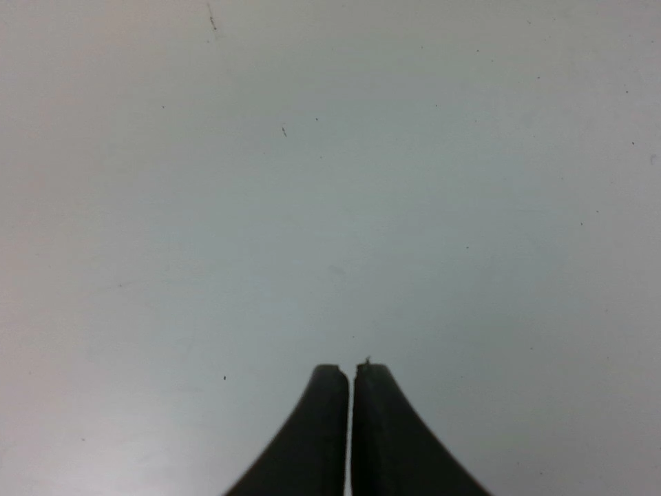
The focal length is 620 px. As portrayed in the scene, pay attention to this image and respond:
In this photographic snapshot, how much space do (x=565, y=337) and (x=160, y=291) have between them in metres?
0.197

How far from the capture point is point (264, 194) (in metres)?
0.307

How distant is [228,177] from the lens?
12.07 inches

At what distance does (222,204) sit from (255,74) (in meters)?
0.073

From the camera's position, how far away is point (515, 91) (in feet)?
1.114

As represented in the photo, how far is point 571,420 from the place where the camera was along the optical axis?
0.297 metres

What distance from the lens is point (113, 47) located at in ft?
1.044

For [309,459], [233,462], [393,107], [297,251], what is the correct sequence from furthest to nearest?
[393,107], [297,251], [233,462], [309,459]

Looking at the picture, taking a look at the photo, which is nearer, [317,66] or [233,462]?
[233,462]

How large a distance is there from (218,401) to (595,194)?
220 millimetres

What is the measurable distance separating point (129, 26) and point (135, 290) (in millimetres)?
138

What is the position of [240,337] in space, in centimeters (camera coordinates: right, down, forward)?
(-4.1, 4.2, 28.7)

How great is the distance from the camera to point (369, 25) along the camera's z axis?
0.339m

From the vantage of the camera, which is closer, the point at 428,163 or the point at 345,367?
the point at 345,367

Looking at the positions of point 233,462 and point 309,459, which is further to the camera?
point 233,462

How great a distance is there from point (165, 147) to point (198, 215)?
3.8 cm

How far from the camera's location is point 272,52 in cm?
32.8

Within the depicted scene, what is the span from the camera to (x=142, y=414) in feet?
0.896

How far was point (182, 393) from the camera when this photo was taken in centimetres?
27.8

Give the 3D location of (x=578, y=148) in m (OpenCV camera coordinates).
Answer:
(0.134, -0.054, 0.335)

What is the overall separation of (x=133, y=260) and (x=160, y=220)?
23mm

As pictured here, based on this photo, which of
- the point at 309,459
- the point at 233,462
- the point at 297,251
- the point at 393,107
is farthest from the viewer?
the point at 393,107

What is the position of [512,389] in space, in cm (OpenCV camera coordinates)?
(8.7, 6.8, 29.7)
